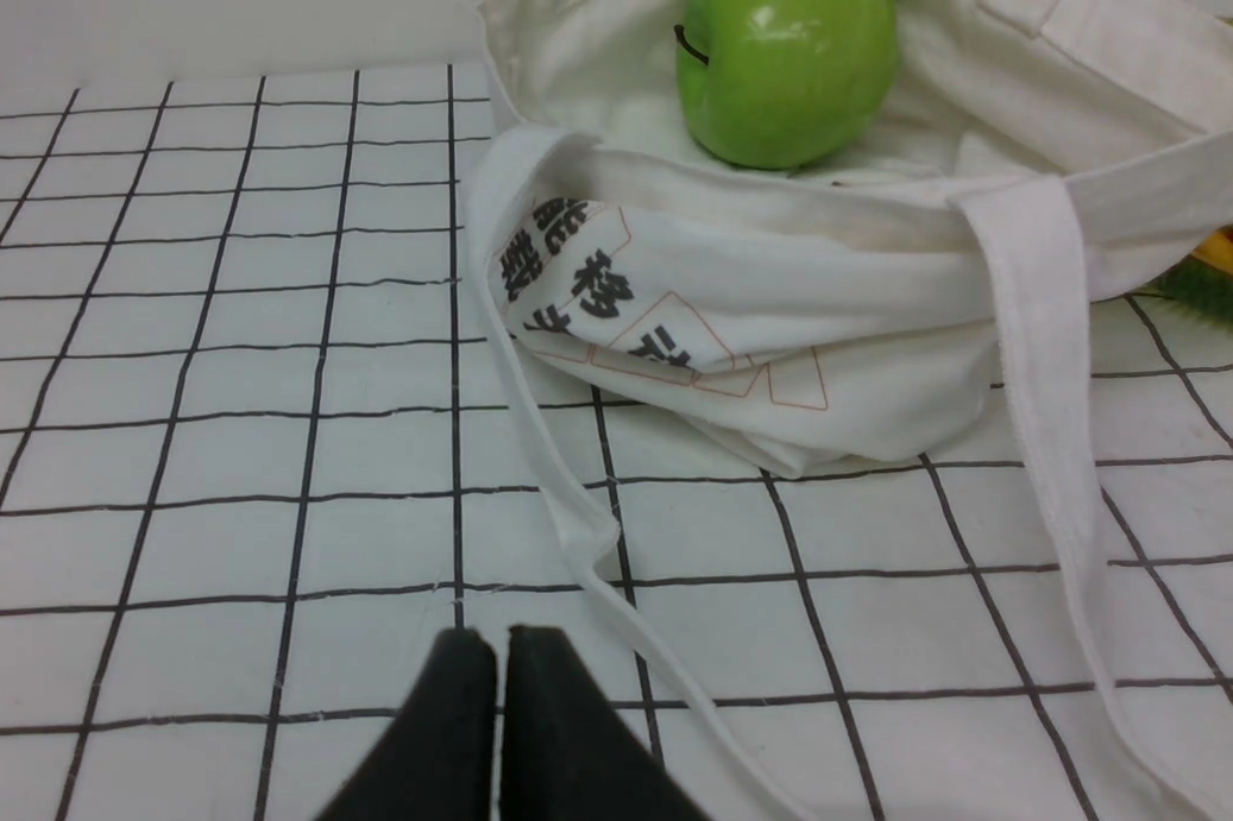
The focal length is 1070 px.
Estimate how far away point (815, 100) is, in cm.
34.2
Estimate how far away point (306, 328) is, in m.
0.39
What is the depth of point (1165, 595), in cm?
28.8
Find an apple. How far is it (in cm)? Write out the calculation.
Location: (781, 76)
Edge pixels: (677, 86), (891, 86)
Size in pixels = 891 − 677 = 214 px
Real size ≈ 6.9 cm
Depth = focal length × real size ÷ size in pixels = 1070 × 6.9 ÷ 214 = 34.5 cm
